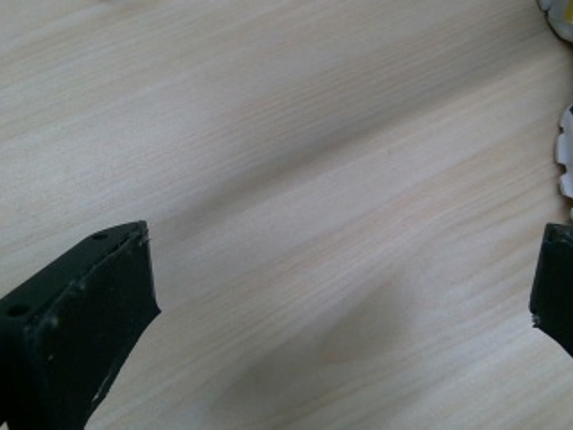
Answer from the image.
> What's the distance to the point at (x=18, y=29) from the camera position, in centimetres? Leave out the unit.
16
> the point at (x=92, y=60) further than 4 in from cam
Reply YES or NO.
YES
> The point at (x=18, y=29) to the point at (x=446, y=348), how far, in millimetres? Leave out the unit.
209
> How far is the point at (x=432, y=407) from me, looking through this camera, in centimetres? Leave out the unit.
13
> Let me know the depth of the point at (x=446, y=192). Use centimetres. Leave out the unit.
15
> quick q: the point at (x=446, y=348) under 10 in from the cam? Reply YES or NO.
YES
